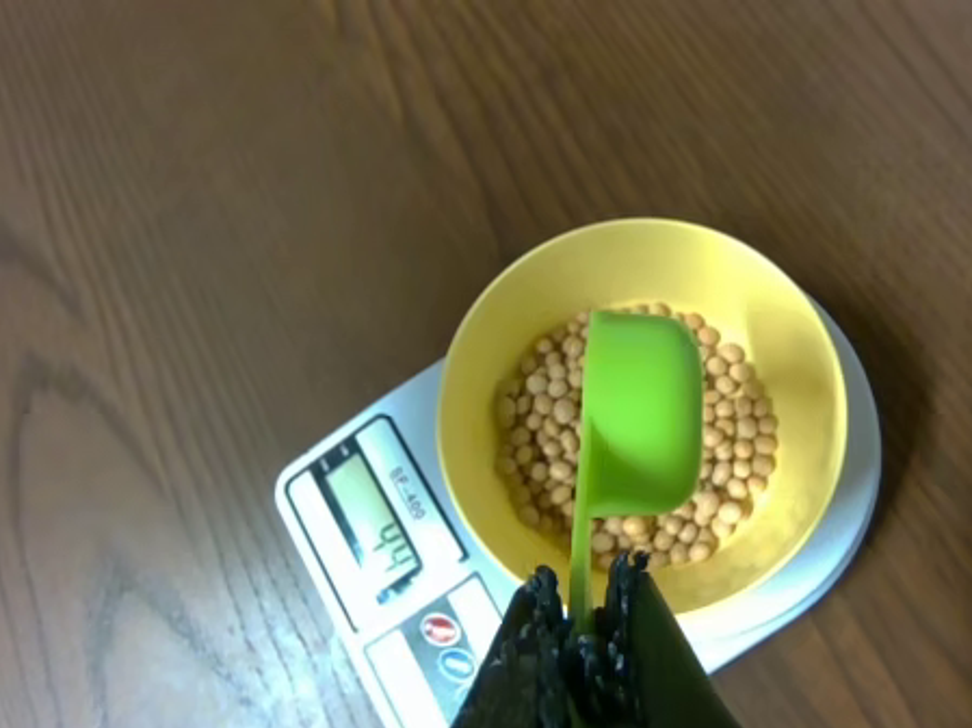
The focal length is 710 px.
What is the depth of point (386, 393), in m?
0.305
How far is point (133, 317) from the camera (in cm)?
33.2
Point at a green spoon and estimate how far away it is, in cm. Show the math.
Pixel: (641, 412)
Edge pixels: (578, 467), (697, 475)
Size in the image = sqrt((697 - 578)^2 + (475 - 467)^2) = 119 px
True size: about 2.2 cm
Distance = focal length * true size / size in the image = 710 * 2.2 / 119 = 13.1 cm
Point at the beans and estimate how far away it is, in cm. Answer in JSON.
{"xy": [537, 412], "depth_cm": 23.7}
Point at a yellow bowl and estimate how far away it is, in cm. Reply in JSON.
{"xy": [799, 371], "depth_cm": 21.5}
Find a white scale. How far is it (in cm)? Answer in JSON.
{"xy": [399, 629], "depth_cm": 26.3}
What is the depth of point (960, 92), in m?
0.300
